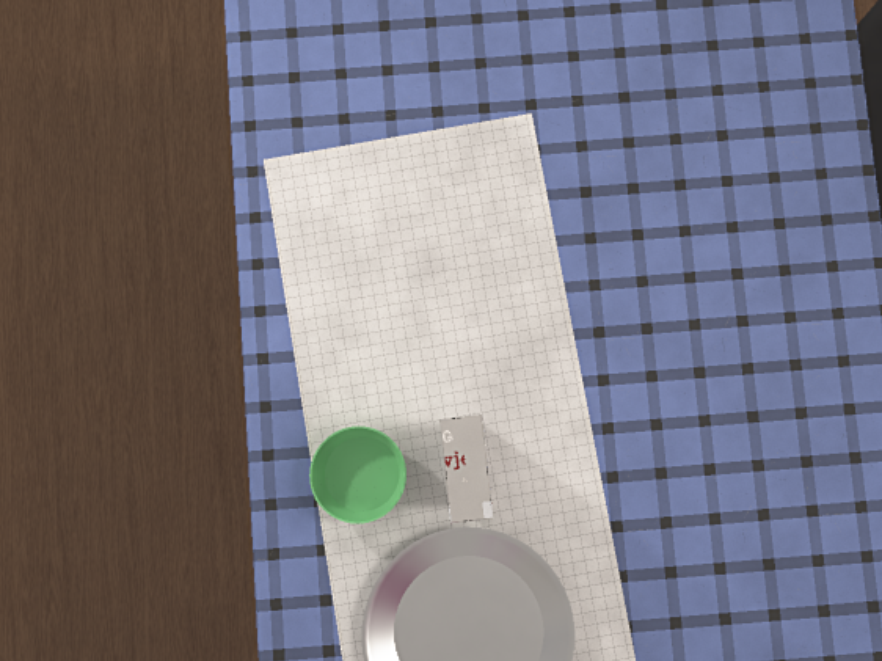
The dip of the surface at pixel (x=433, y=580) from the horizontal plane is 0 deg.
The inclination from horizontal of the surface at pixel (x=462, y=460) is 0 deg.
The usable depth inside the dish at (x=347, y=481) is 2.1 cm.
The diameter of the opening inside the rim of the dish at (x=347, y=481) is 7.1 cm.
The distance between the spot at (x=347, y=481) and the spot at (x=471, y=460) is 19.1 cm.
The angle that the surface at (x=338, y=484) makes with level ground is 0 deg.
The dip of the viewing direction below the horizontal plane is 81 deg.
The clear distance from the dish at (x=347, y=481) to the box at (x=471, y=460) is 3.7 cm.
